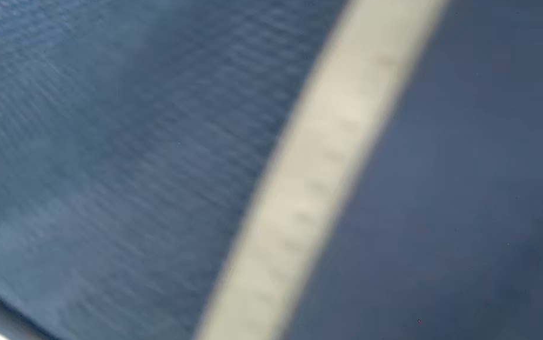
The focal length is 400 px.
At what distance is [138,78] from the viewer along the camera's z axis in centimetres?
6.2

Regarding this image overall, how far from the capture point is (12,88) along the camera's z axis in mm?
68

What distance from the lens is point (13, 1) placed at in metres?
0.069

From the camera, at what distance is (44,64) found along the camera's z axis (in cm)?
6.7

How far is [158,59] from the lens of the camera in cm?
6.1
